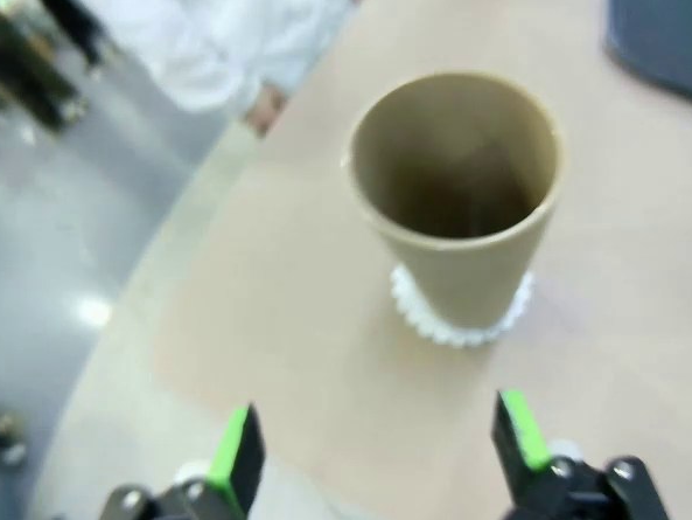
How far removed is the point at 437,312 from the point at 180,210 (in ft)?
4.790

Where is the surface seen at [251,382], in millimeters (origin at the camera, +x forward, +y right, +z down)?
(312, -73, 94)

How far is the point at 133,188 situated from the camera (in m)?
1.667

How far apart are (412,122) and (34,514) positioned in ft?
6.840

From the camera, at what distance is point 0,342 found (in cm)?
163.3

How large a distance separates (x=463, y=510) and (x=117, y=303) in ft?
5.112

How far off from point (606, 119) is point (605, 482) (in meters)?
0.334

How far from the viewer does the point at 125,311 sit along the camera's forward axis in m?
1.439

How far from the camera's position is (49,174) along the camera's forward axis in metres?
1.973

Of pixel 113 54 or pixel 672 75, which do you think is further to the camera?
pixel 113 54

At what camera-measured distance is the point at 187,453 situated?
1.178m

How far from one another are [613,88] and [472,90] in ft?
0.845

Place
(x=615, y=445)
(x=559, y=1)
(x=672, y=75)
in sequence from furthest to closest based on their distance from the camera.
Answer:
(x=559, y=1), (x=672, y=75), (x=615, y=445)

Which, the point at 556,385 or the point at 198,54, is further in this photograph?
the point at 198,54

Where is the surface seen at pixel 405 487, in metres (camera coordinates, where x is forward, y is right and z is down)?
(0.255, 0.040, 0.152)

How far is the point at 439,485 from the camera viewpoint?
24.9 cm

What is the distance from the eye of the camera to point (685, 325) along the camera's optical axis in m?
0.235

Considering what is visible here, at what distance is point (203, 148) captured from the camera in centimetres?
162.1

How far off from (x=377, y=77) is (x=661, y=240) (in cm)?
29.8

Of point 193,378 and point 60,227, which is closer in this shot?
point 193,378

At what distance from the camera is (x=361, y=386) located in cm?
28.9

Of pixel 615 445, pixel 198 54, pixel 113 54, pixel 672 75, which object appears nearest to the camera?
pixel 615 445

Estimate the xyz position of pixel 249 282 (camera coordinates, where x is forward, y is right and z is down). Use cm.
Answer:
(34.5, -8.0, 1.8)
